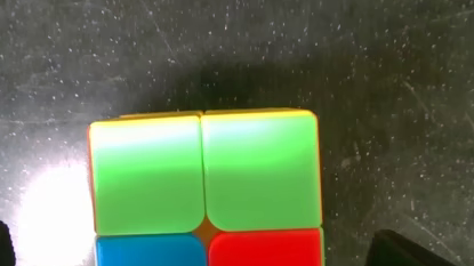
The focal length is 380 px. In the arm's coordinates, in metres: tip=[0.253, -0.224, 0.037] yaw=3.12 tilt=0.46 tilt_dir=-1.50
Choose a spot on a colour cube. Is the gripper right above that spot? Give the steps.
Colour cube: pixel (206, 211)
Where the gripper would land: (191, 232)
Gap right in the image ≈ 0.004 m
Gap up in the image ≈ 0.011 m
Image right, in the arm's axes = (cos(yaw), sin(yaw)) = (cos(3.12), sin(3.12)) = (-1.000, 0.022)
Image up, in the arm's axes = (-sin(yaw), cos(yaw)) = (-0.022, -1.000)
Move = gap right · image right + gap up · image up = 0.004 · (-1.000, 0.022) + 0.011 · (-0.022, -1.000) = (-0.004, -0.011) m
New position = tip + move = (0.253, -0.224) + (-0.004, -0.011) = (0.249, -0.235) m
Distance to move = √((-0.004)² + (-0.011)²) = 0.012 m
Lined up (within 0.02 m)? 0.012 < 0.02, so yes
